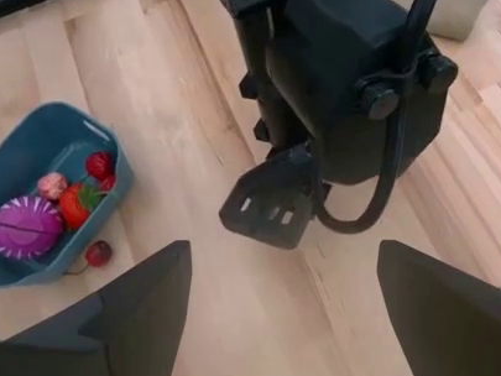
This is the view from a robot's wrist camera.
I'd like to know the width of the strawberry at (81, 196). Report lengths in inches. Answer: I'd say 1.2in.
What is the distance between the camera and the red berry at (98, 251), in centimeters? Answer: 35.4cm from the camera.
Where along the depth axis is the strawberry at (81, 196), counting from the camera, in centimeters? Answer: Around 34.9cm.
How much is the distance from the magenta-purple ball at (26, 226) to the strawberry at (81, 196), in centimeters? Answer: It's about 5.1cm.
